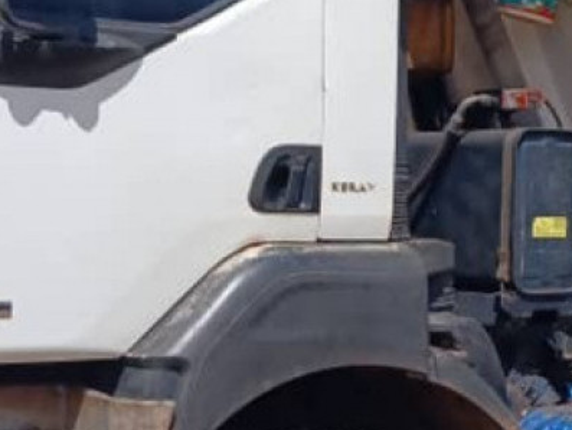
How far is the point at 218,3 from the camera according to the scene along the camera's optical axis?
14.3 feet

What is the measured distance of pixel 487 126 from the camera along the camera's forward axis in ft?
18.2

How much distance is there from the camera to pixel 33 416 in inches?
168

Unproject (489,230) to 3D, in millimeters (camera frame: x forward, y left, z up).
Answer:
(5156, -619, -47)

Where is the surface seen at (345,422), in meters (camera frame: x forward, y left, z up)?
(4.78, -0.17, -0.58)

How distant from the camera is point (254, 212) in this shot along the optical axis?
440 centimetres

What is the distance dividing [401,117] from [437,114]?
976mm

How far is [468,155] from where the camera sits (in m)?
5.28

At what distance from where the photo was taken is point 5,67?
4.05 m

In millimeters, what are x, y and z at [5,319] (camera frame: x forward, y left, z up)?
(4096, 651, -244)

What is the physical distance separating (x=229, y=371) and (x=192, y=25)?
87 cm

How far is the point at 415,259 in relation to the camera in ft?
15.1

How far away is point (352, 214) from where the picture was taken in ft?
15.0

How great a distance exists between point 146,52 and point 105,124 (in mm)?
207

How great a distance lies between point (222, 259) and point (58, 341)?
18.6 inches

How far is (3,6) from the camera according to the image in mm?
3979

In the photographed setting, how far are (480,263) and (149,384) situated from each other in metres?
1.38

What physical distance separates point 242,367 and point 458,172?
1349 mm
